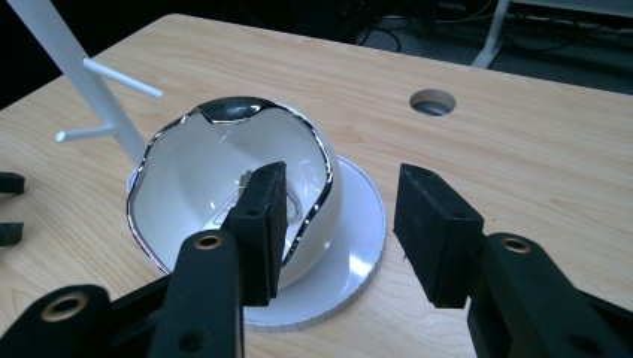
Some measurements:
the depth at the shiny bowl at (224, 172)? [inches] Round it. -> 10 in
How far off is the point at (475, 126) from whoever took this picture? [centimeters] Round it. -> 33 cm
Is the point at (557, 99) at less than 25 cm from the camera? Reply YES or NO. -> NO
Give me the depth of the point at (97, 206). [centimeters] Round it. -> 32 cm
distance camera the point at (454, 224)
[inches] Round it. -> 3 in
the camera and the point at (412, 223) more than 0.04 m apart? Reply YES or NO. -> YES
